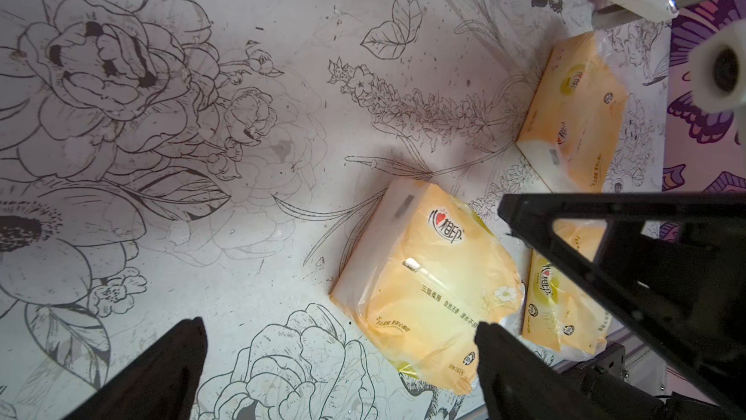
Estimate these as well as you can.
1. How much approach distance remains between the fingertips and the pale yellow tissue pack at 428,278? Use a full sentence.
The gripper's remaining advance to be level with the pale yellow tissue pack at 428,278 is 2.6 in.
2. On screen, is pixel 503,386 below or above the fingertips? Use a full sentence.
In the frame, pixel 503,386 is below the fingertips.
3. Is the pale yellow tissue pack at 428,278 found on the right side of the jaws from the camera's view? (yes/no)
yes
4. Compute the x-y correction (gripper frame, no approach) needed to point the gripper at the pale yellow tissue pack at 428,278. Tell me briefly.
It's 2.0 in to the right and 1.7 in down.
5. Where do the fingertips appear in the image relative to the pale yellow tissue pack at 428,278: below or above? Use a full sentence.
The fingertips appear below the pale yellow tissue pack at 428,278 in the image.
